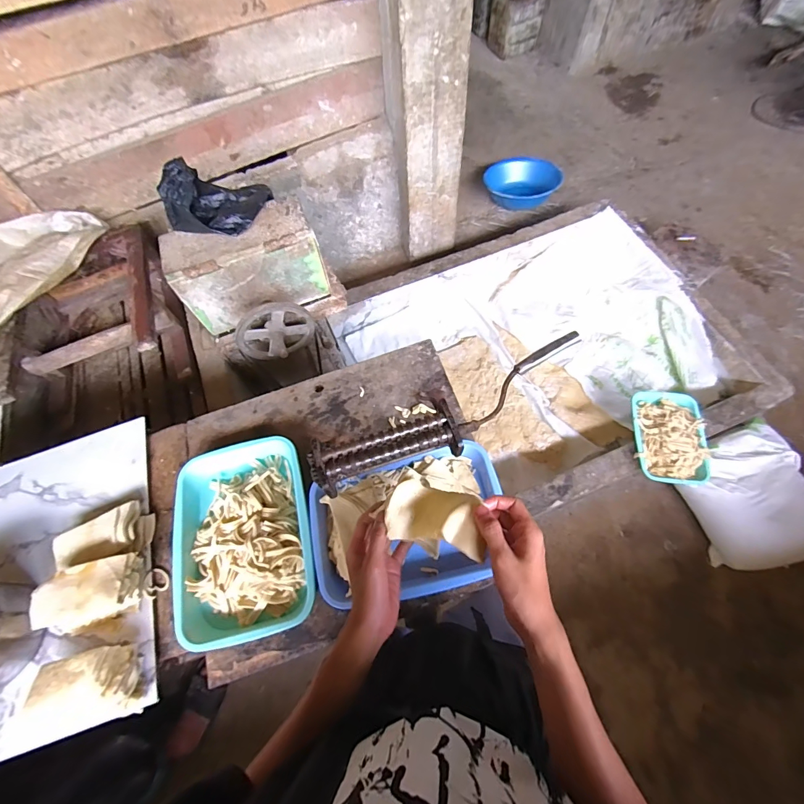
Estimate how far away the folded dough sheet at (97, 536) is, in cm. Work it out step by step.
Opposite edges: (52, 546), (155, 521)
True size ≈ 17.7 cm
Size in the image = √((155 - 52)² + (546 - 521)²) = 106 px
Focal length ≈ 390 px
Depth = focal length · true size / size in the image = 390 · 17.7 / 106 = 65.1 cm
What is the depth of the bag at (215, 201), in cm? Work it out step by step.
Opposite edges: (163, 164), (273, 200)
True size ≈ 26.5 cm
Size in the image = √((273 - 163)² + (200 - 164)²) = 116 px
Depth = focal length · true size / size in the image = 390 · 26.5 / 116 = 89.1 cm
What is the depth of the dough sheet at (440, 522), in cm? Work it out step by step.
Opposite edges: (383, 516), (483, 540)
True size ≈ 12.2 cm
Size in the image = √((483 - 383)² + (540 - 516)²) = 103 px
Depth = focal length · true size / size in the image = 390 · 12.2 / 103 = 46.2 cm
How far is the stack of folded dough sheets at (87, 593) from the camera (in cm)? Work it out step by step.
Opposite edges: (29, 616), (144, 570)
True size ≈ 19.2 cm
Size in the image = √((144 - 29)² + (616 - 570)²) = 124 px
Depth = focal length · true size / size in the image = 390 · 19.2 / 124 = 60.4 cm
